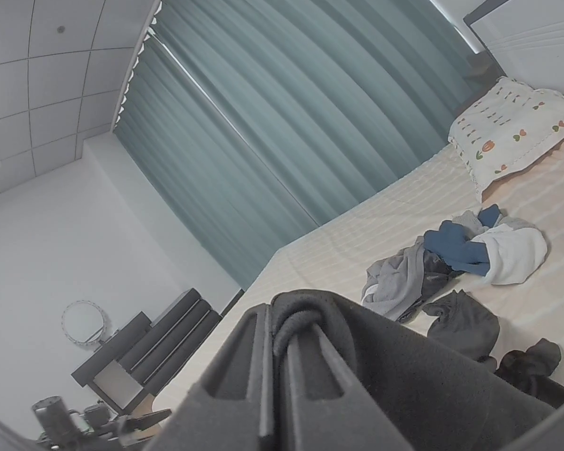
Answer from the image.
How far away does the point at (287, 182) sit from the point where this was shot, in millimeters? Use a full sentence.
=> The point at (287, 182) sits 2073 mm from the camera.
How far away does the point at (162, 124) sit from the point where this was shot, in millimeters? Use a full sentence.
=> The point at (162, 124) sits 2335 mm from the camera.
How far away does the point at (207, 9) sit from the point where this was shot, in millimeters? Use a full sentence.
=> The point at (207, 9) sits 1456 mm from the camera.
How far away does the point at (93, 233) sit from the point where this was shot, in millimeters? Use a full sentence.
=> The point at (93, 233) sits 2594 mm from the camera.
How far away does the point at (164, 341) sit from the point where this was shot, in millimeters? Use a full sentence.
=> The point at (164, 341) sits 2441 mm from the camera.
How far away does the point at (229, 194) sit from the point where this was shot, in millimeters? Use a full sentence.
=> The point at (229, 194) sits 2440 mm from the camera.
